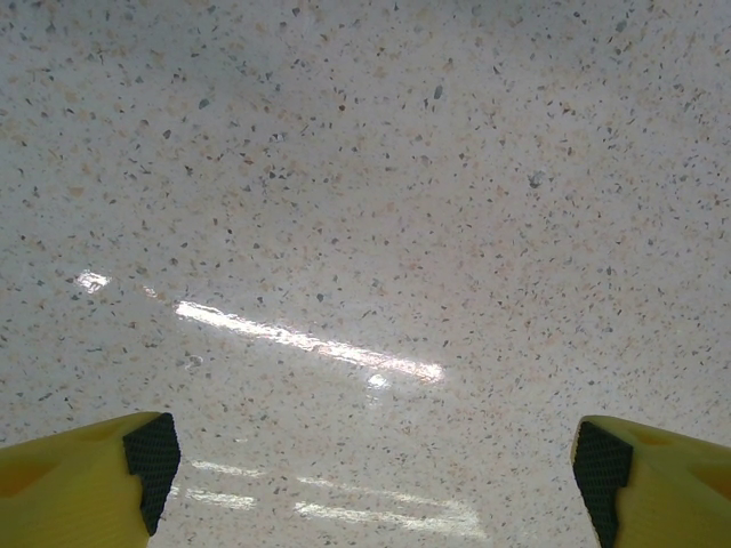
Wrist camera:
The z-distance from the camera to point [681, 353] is 27.3 centimeters.
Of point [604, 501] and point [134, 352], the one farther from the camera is point [134, 352].
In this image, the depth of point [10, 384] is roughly 20.1 centimeters.
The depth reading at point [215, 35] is 16.4 centimeters.
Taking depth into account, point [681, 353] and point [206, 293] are 28.0 centimeters apart.
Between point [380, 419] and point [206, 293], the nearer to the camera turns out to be point [206, 293].
